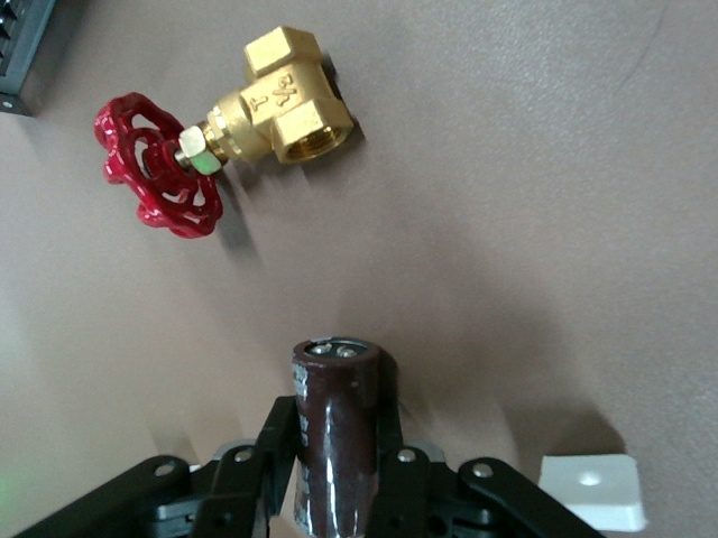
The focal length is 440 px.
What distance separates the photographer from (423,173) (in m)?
0.140

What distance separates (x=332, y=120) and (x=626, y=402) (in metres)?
0.120

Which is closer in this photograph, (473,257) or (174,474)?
(174,474)

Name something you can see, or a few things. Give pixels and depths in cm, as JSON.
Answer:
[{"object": "red spoked handwheel", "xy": [154, 160], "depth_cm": 14.2}]

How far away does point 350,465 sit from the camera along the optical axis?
136mm

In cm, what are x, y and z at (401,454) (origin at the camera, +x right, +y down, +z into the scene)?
(1.0, 4.9, 11.8)

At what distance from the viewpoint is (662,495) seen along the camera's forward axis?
0.410 ft

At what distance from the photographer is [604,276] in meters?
0.123

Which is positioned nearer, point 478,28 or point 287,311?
point 478,28

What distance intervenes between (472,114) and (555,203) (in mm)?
36

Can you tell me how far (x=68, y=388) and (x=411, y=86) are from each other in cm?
23.8

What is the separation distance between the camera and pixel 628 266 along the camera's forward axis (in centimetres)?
12.0

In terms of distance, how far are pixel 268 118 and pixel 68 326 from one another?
17.8 cm

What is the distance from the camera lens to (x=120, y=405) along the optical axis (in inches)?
8.73

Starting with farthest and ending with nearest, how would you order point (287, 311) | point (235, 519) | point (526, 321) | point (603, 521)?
1. point (287, 311)
2. point (526, 321)
3. point (603, 521)
4. point (235, 519)

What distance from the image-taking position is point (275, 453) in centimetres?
12.5

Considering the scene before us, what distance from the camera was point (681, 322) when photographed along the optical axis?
0.117 metres

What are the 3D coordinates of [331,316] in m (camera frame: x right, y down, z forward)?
(-0.012, 0.016, 0.162)
